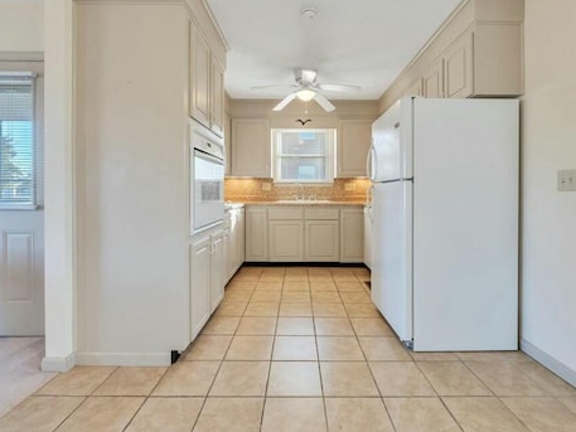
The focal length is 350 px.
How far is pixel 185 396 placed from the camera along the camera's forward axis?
6.27ft

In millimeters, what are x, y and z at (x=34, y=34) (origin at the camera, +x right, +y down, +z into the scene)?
(-1816, -1309, 2481)

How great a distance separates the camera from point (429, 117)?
2269 mm

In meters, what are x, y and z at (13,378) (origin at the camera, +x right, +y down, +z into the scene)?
(-1.57, 0.93, 2.11)

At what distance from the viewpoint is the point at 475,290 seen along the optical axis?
7.66ft

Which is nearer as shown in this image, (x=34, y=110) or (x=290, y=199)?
(x=34, y=110)

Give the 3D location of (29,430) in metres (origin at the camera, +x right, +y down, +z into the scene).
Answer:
(-1.16, 0.96, 1.67)

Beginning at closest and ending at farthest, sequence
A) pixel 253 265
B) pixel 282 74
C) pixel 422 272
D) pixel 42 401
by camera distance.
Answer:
1. pixel 42 401
2. pixel 422 272
3. pixel 282 74
4. pixel 253 265

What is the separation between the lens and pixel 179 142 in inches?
84.8

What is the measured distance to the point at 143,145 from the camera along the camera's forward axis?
2.15 m

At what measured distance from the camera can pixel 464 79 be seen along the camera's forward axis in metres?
2.42

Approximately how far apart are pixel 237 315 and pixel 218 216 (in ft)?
2.88

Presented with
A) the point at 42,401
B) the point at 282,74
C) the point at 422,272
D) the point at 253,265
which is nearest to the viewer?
the point at 42,401

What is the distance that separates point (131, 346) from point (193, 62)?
6.07ft

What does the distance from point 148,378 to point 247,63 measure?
300cm

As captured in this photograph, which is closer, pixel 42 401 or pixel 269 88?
pixel 42 401

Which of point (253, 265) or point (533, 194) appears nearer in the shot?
point (533, 194)

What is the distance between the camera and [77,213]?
219 centimetres

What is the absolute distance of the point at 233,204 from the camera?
14.1 feet

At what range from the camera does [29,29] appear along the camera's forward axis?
2.48m

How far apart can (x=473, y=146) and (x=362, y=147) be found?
114 inches

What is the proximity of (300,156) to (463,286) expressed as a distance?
3641mm

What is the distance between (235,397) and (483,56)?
8.65ft
